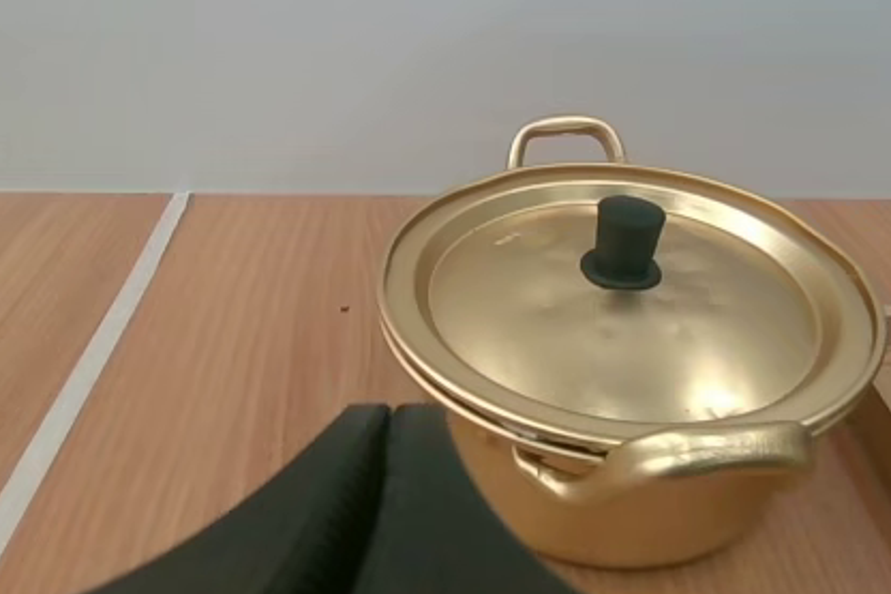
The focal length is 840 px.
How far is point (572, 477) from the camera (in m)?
0.225
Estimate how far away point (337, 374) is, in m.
0.349
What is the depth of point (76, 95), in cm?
45.4
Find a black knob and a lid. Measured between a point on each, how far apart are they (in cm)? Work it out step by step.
Black knob: at (620, 262), depth ≈ 26.9 cm
Lid: at (594, 305), depth ≈ 26.3 cm
Gap across the image ≈ 1.6 cm
Depth gap = 26.9 − 26.3 = 0.6 cm
Distance = √(gap across the image² + depth gap²) = √(1.6² + 0.6²) = 1.7 cm
